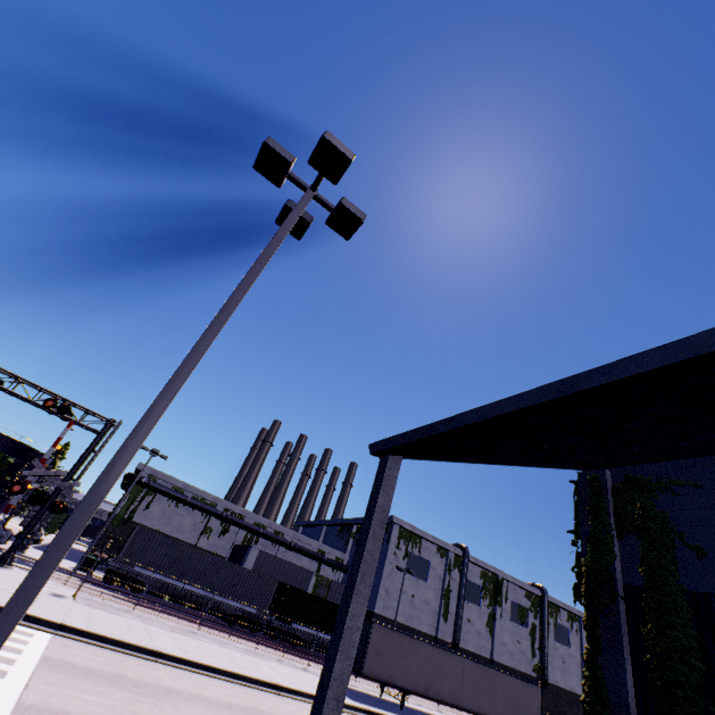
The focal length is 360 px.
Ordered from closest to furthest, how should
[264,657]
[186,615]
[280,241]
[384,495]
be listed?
[384,495], [280,241], [264,657], [186,615]

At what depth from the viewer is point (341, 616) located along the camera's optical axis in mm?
4615

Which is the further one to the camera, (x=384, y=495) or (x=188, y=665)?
(x=188, y=665)

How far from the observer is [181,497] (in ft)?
143

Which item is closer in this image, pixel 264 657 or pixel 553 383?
pixel 553 383

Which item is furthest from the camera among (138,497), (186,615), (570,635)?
(570,635)

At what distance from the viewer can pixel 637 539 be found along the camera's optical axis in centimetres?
758

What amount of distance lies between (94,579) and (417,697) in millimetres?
26900

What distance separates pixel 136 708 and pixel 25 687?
103 inches

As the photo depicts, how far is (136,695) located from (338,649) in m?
10.2

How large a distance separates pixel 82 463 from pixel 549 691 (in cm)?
6677

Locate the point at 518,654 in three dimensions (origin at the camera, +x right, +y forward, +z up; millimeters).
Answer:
(22663, 50908, -41782)

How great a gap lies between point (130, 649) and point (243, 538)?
3565cm

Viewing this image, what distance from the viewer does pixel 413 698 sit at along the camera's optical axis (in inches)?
1122

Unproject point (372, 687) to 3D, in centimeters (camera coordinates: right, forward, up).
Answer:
(110, 2724, -2487)

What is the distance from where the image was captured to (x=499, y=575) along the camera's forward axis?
5331cm

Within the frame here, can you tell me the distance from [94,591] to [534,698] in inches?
1197

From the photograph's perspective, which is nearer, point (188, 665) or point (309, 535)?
point (188, 665)

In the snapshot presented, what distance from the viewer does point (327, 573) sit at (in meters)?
50.6

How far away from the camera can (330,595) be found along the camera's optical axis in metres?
42.1

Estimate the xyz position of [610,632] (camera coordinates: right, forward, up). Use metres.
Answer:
(4.87, 6.98, -5.31)

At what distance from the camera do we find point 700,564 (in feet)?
21.7

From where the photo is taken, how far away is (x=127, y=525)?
41170mm
